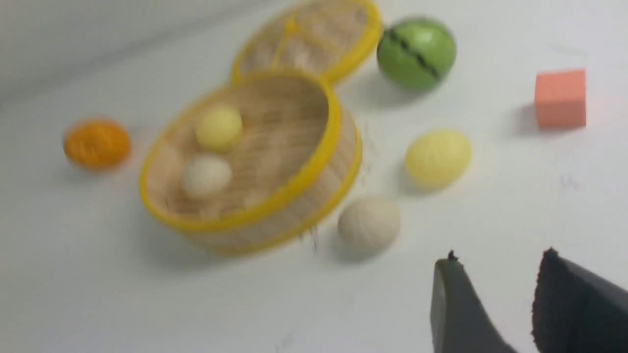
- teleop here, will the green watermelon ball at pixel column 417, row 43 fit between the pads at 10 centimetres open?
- yes
